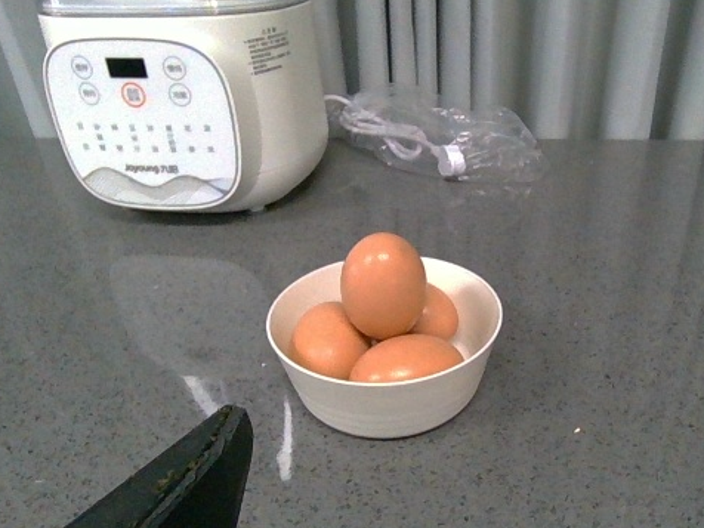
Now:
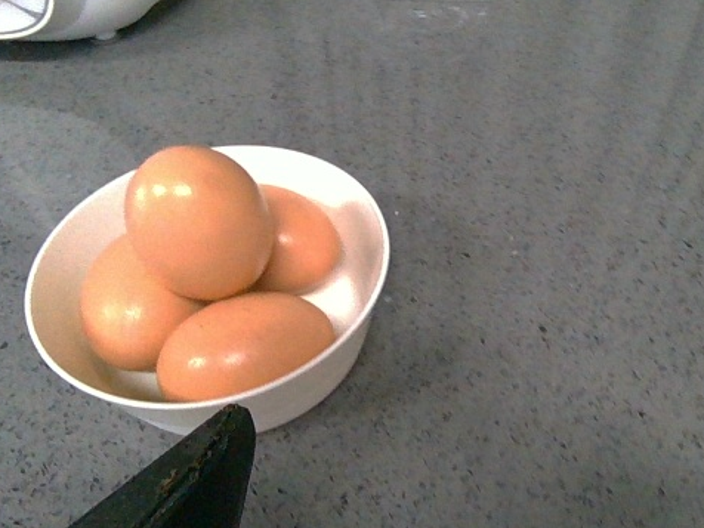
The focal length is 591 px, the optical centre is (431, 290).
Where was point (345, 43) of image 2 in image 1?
[431, 210]
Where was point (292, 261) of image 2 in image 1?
[429, 324]
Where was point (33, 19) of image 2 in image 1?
[221, 195]
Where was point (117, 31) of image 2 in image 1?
[265, 206]
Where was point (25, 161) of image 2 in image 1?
[212, 284]
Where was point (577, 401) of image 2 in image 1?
[641, 418]
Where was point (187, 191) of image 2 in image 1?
[386, 257]
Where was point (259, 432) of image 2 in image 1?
[409, 435]
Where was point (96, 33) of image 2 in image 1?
[252, 206]
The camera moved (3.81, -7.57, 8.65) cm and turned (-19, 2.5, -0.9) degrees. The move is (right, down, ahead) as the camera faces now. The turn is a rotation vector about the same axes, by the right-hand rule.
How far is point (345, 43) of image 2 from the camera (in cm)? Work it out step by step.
Match in image 1: (431, 210)
Lens distortion: small
With the camera's turn undone = (431, 210) rotated by (19, -2.5, 0.9) degrees = (407, -8)
Shift in x = 407 - 345 = 62 px
Pixels from centre = 407 - 431 = -24 px
Depth = (focal length * move right - pixels from centre * move ahead) / shift = (591 * 3.81 - (-24) * 8.65) / 62 = (2251.71 - (-207.6)) / 62 = 2459.31 / 62 = 39.7 cm
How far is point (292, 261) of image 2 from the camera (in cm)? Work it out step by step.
Match in image 1: (429, 324)
Lens distortion: small
With the camera's turn undone = (429, 324) rotated by (19, -2.5, 0.9) degrees = (403, 123)
Shift in y = 123 - 261 = -138 px
Pixels from centre = 123 - 290 = -167 px
Depth = (focal length * move down - pixels from centre * move ahead) / shift = (591 * (-7.57) - (-167) * 8.65) / (-138) = (-4473.87 - (-1444.55)) / (-138) = -3029.32 / (-138) = 22.0 cm
